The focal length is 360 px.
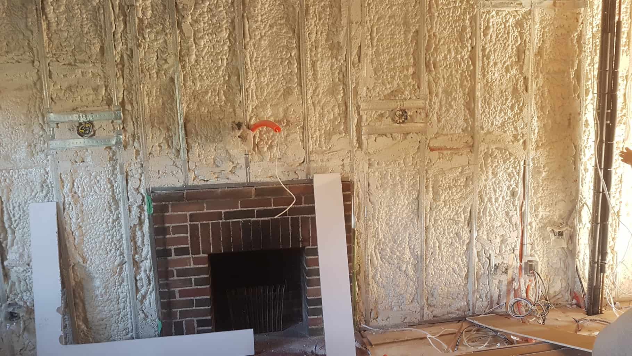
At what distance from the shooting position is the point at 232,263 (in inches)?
95.3

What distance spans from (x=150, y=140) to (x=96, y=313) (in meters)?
1.08

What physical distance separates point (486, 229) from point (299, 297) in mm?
1335

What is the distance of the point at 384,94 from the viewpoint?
2205 mm

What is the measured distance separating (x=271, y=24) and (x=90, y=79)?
1.05 metres

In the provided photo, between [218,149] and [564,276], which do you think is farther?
[564,276]

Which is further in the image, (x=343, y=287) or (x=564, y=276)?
(x=564, y=276)

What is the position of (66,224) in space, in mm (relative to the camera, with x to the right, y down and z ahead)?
(-1430, 266, 2074)

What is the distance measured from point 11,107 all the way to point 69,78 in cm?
35

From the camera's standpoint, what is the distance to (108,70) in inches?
79.0

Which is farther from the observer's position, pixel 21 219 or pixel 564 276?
pixel 564 276

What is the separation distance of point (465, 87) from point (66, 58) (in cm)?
233

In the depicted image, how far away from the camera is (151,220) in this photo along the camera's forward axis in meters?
2.09

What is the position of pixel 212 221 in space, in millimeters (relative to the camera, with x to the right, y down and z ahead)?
(-601, 252, 2105)

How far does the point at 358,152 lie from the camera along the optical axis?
2.23 metres

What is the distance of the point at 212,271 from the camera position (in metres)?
2.35

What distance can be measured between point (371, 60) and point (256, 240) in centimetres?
128

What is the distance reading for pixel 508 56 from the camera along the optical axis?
2.30m

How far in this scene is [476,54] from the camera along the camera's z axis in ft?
7.40

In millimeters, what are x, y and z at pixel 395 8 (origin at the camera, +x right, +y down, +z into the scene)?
(475, -1015, 2164)

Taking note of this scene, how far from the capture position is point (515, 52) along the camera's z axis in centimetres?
230
